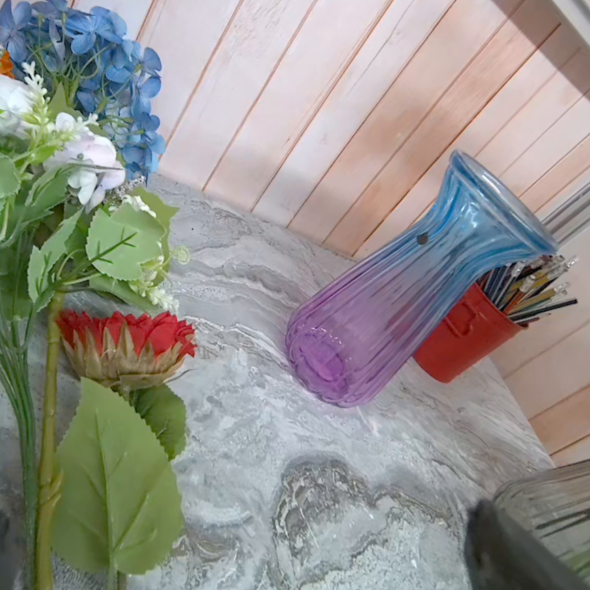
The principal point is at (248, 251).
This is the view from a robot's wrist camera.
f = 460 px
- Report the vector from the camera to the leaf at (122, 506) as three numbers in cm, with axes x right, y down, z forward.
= (-6.1, 11.7, 24.2)
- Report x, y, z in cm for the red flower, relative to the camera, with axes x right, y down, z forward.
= (-6.5, 4.5, 26.6)
